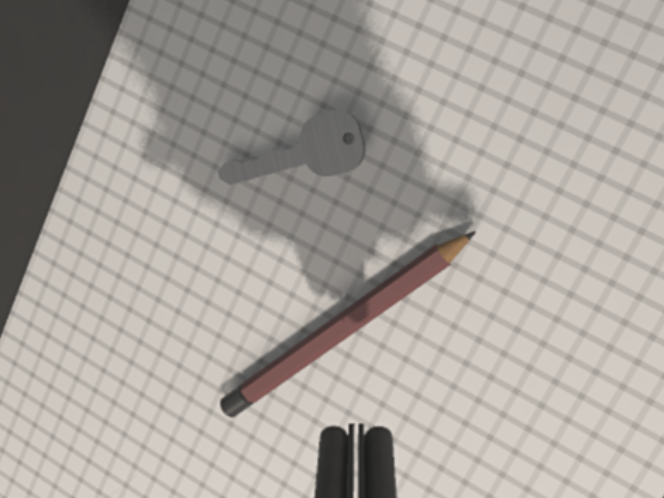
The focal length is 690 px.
> What left/right and up/down correction puts the pencil at (343, 325) dead ahead of the jaws?
Shift it 0.5 cm to the left and 0.5 cm up.
> Is the TCP nearer the surface at (124, 277) or the key at (310, 151)?
Should be the key at (310, 151).
> Does the surface at (592, 421) appear on the right-hand side relative to the gripper? Yes or no?
Yes.
> How far does the hand have to reach forward to get level with the pencil at (343, 325)?
Something like 5.5 cm.
